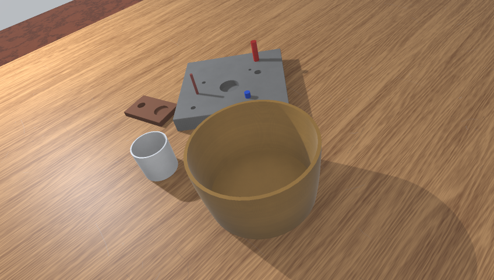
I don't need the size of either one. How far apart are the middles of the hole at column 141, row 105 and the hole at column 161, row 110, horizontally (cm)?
About 4.3 cm.
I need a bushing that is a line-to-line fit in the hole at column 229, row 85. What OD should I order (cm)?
About 3.0 cm.
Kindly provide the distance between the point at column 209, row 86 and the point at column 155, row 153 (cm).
About 16.2 cm.
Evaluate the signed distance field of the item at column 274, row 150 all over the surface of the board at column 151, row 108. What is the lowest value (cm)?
About 13.5 cm.
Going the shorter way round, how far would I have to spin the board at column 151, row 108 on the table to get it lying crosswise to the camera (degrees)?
About 30 deg.
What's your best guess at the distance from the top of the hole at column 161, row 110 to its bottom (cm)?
About 0.4 cm.
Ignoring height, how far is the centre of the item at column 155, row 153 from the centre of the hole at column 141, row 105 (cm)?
About 14.5 cm.
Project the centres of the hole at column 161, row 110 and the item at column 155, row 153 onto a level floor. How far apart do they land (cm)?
About 11.4 cm.
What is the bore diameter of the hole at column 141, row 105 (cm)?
About 1.3 cm.
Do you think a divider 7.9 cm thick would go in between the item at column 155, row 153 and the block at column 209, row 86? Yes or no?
No.
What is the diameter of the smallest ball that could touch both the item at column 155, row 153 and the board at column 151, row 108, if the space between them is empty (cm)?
About 6.2 cm.
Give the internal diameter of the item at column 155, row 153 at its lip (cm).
About 4.2 cm.
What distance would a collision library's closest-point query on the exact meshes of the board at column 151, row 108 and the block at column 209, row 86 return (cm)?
About 0.5 cm.
